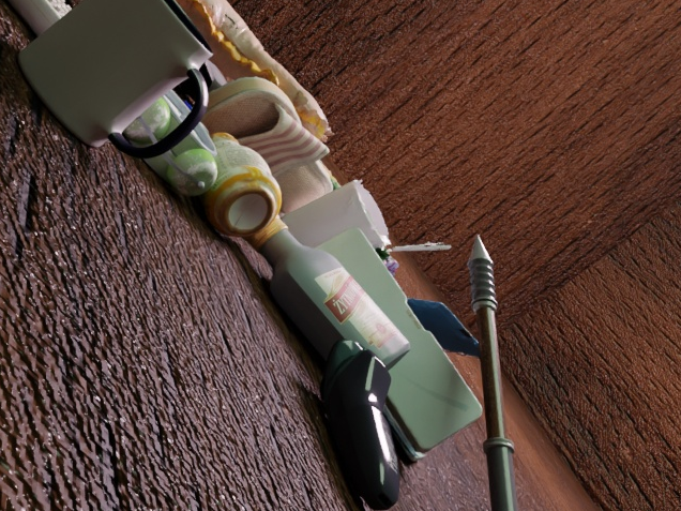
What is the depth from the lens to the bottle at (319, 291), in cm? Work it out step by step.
Edges: (265, 225), (389, 368)
Actual span across the view ≈ 15.6 cm
Apparent span = √((389 − 265)² + (368 − 225)²) = 189 px
Focal length ≈ 980 px
Depth = focal length × actual span / apparent span = 980 × 15.6 / 189 = 80.9 cm
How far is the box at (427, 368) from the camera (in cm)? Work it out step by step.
Edges: (321, 244), (449, 438)
Actual span across the view ≈ 20.6 cm
Apparent span = √((449 − 321)² + (438 − 244)²) = 232 px
Depth = focal length × actual span / apparent span = 980 × 20.6 / 232 = 87.0 cm
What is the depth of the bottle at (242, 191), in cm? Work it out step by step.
Edges: (228, 134), (228, 236)
Actual span across the view ≈ 8.5 cm
Apparent span = 236 − 134 = 102 px
Depth = focal length × actual span / apparent span = 980 × 8.5 / 102 = 81.7 cm
